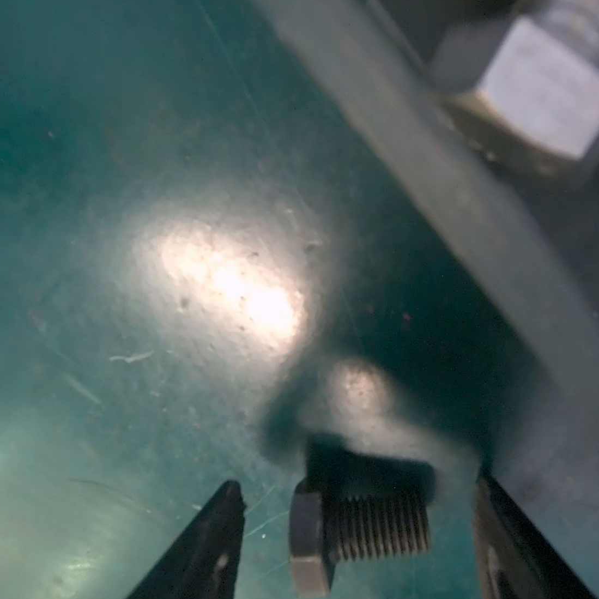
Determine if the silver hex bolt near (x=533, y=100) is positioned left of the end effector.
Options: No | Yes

No

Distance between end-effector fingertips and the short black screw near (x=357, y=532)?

0.6 centimeters

